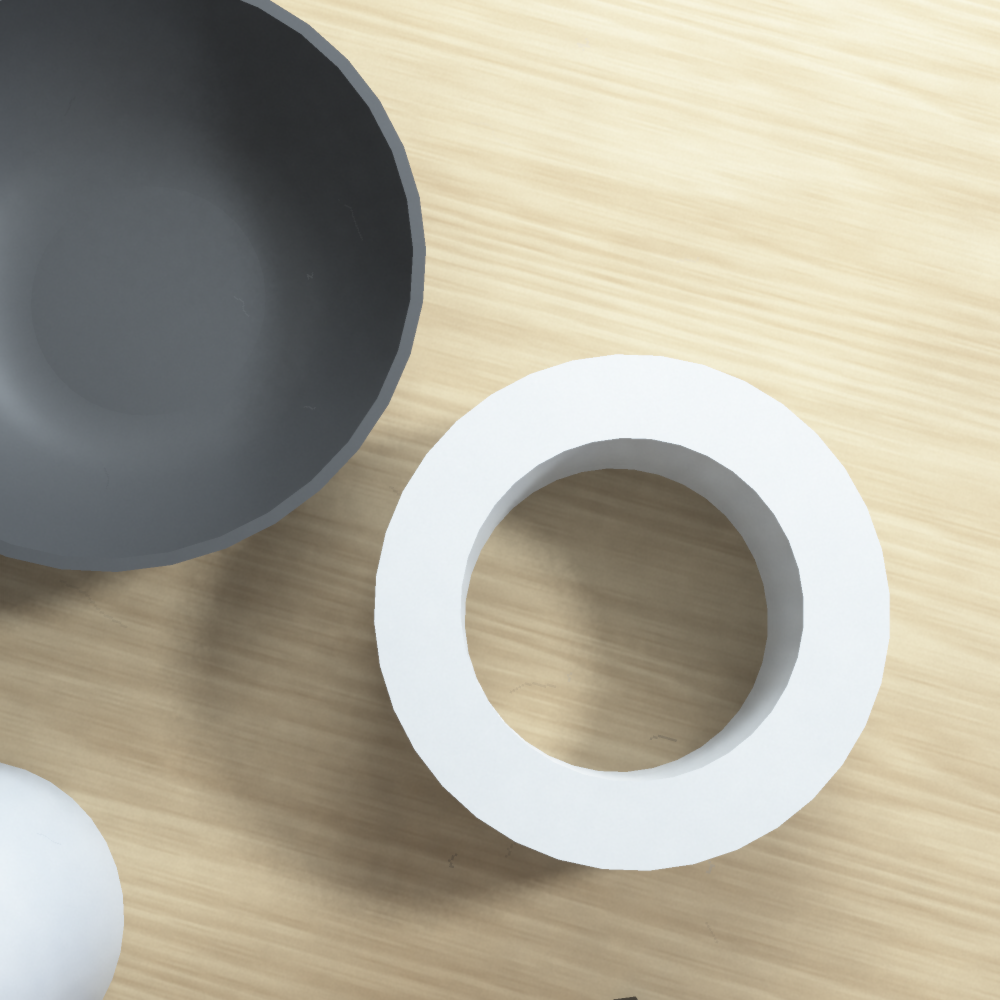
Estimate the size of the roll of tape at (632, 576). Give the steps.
True size: about 11.4 cm
Edges: (623, 869), (640, 355)
Size in the image = sqrt((640 - 623)^2 + (869 - 355)^2) = 514 px
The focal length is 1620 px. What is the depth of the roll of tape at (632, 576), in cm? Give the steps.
Distance = focal length * true size / size in the image = 1620 * 11.4 / 514 = 35.9 cm
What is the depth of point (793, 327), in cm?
41.4
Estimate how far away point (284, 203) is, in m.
0.411
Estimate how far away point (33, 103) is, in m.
0.404
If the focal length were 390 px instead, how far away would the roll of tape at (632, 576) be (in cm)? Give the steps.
Distance = focal length * true size / size in the image = 390 * 11.4 / 514 = 8.6 cm
